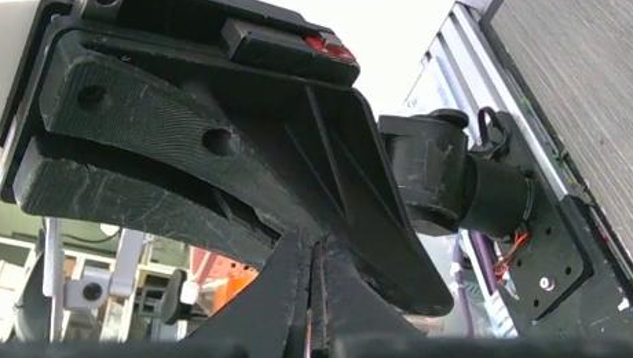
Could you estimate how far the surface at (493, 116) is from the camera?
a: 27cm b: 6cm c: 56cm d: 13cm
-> c
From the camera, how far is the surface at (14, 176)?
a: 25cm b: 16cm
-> b
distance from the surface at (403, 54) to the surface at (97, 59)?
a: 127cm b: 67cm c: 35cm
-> b
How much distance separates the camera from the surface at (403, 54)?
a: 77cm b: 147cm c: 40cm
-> a
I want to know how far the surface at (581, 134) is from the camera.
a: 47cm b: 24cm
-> a
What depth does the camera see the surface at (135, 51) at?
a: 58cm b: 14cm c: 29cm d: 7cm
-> b
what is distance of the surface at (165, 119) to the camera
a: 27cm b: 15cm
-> b
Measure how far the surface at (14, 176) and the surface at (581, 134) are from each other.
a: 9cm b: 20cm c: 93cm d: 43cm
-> d
